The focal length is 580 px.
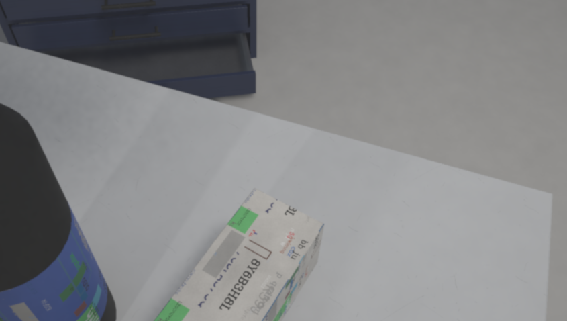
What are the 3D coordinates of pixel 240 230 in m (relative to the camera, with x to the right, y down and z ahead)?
(-0.036, 0.058, 0.480)

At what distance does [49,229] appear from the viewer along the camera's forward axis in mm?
349

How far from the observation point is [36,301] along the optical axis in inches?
14.86

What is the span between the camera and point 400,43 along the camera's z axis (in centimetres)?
172.8

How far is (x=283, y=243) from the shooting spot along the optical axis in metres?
0.474

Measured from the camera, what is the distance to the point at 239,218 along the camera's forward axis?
48.6cm

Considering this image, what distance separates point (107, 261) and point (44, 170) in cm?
22.3

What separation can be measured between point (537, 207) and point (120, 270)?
1.376 feet

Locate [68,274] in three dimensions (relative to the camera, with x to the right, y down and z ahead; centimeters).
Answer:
(-14.5, 7.7, 38.9)

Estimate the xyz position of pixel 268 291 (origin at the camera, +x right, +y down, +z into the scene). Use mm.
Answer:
(-12, 102, 448)

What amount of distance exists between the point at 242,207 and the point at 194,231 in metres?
0.089

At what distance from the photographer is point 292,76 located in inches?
64.02

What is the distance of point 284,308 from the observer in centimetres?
49.2

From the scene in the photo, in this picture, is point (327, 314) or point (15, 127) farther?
point (327, 314)

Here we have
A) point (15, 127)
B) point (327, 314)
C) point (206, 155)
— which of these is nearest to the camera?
point (15, 127)

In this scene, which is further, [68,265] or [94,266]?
[94,266]

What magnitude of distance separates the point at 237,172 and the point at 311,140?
3.62 inches

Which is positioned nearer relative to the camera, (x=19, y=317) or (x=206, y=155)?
(x=19, y=317)

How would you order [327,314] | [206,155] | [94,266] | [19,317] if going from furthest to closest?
[206,155] → [327,314] → [94,266] → [19,317]

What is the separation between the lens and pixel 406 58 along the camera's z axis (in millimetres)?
1689

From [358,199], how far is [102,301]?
26.6 cm

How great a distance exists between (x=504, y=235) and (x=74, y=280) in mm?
402

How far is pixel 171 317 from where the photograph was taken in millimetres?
432
